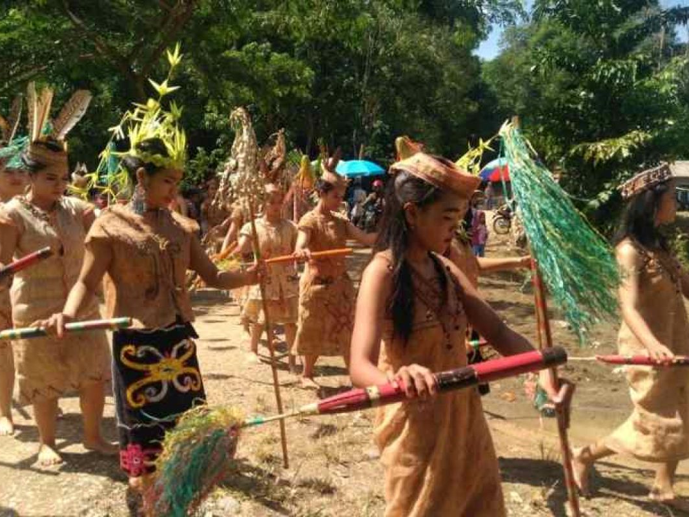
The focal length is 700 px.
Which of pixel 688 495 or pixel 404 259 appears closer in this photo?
pixel 404 259

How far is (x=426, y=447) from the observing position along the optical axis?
2.56 m

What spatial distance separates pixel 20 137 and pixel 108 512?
2.95m

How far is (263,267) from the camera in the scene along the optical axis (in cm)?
433

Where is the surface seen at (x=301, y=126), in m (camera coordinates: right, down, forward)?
(-1.62, -5.02, 26.53)

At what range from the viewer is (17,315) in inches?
182

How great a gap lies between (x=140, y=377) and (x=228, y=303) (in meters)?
8.15

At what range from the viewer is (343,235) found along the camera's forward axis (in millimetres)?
6219

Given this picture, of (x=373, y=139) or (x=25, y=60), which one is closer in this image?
(x=25, y=60)

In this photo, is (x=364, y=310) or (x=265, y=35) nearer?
(x=364, y=310)

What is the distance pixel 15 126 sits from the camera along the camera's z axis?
5465 mm

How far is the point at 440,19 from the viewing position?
30.8 m

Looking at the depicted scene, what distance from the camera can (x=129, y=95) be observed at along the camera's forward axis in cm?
2135

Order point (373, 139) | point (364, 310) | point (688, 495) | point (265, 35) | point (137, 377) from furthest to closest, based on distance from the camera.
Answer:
point (373, 139)
point (265, 35)
point (688, 495)
point (137, 377)
point (364, 310)

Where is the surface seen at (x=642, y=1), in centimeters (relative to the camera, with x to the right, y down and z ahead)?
(587, -506, 1384)

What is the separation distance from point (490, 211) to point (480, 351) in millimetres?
20430

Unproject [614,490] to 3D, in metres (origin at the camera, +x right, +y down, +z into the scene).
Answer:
(1.76, 1.52, 4.59)

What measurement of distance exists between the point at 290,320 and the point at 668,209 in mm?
4163

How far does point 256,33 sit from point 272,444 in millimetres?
17125

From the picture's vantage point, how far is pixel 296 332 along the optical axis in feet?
24.3

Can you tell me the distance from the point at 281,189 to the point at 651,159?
9484 mm

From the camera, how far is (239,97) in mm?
14493

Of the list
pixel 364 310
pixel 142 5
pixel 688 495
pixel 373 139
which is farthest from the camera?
pixel 373 139
